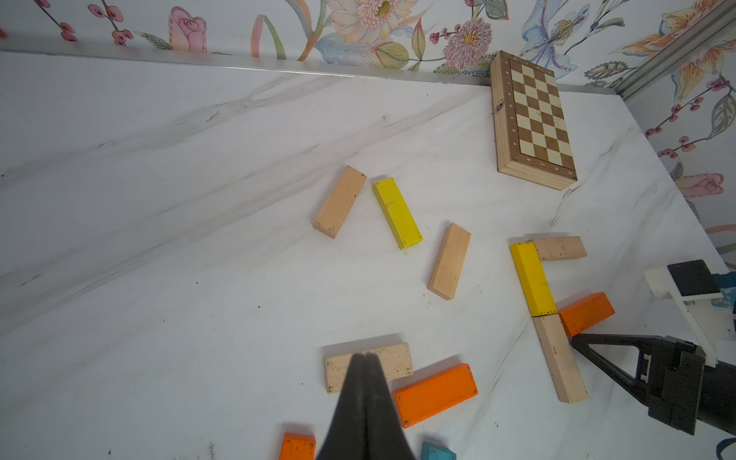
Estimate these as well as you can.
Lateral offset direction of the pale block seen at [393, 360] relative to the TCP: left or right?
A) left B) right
B
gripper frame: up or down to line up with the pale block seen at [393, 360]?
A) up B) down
B
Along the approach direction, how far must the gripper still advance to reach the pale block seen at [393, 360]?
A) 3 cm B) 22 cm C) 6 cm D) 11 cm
D
